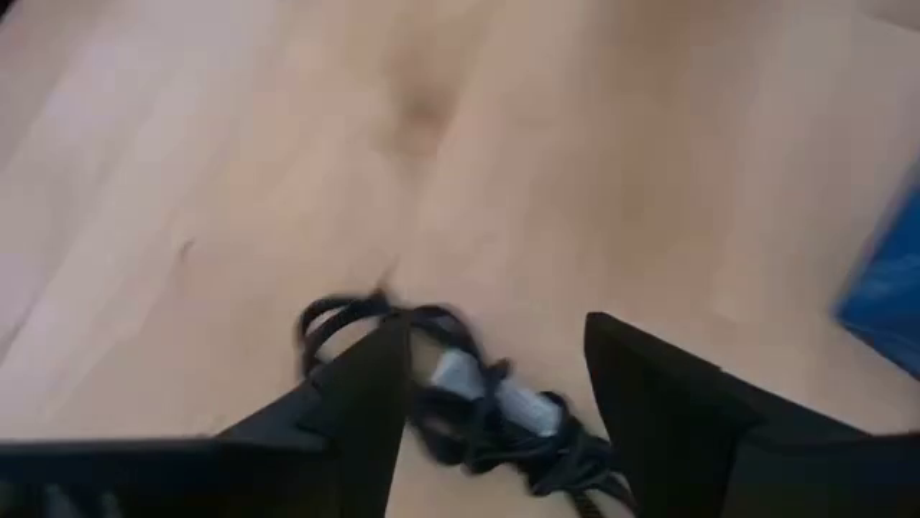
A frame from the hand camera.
distance from fingertips to the coil seen at 482,406 (cm) = 8
